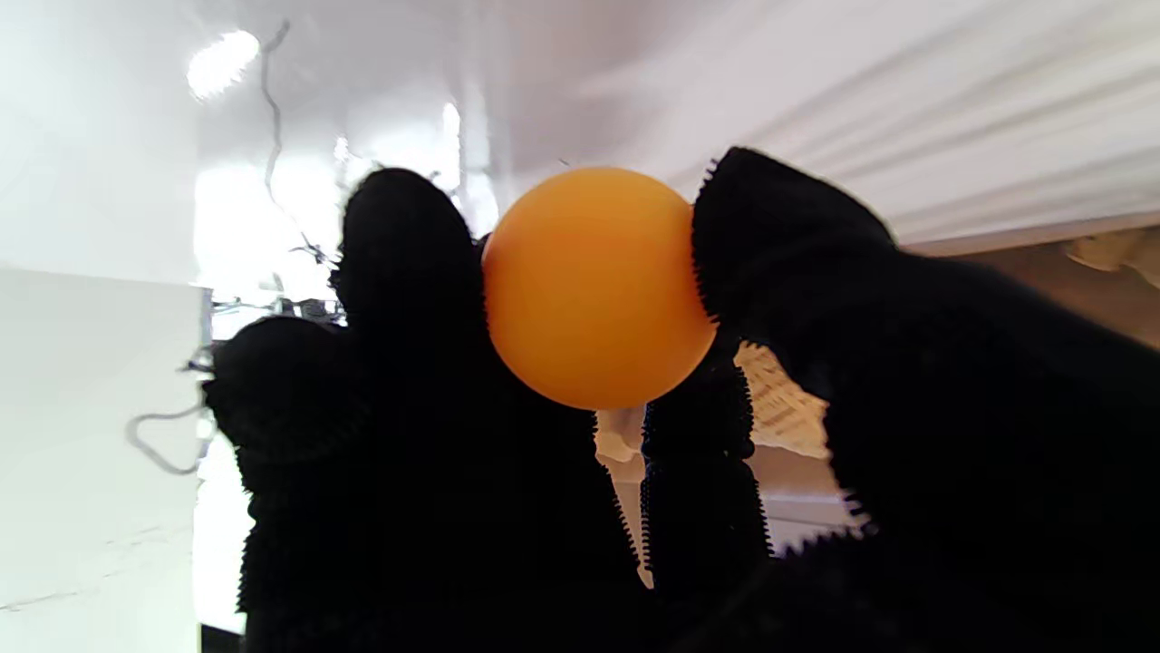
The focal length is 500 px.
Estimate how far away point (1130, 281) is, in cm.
34.4
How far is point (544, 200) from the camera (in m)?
0.093
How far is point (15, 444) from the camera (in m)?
0.465
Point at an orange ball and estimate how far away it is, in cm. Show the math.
Pixel: (602, 329)
Endpoints: (570, 172), (617, 407)
Span in pixels = sqrt((617 - 570)^2 + (407 - 172)^2) = 240 px
Real span: about 4.5 cm
Depth = focal length * real span / span in pixels = 500 * 4.5 / 240 = 9.4 cm
